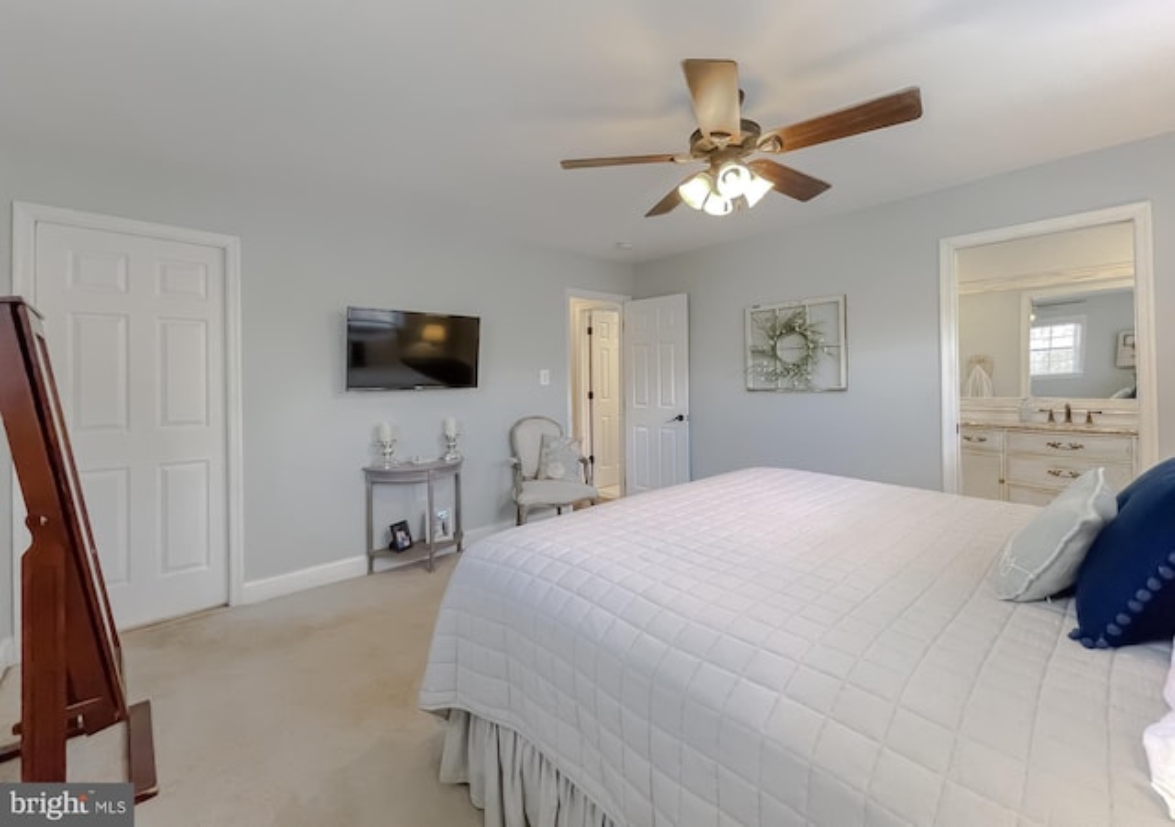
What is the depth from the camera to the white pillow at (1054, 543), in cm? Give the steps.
Opposite edges: (1000, 599), (1112, 488)
True span across the view ≈ 35.3 cm
Apparent span = √((1112 - 1000)² + (599 - 488)²) = 158 px
Focal length ≈ 530 px
Distance = focal length × true span / apparent span = 530 × 35.3 / 158 = 118.4 cm
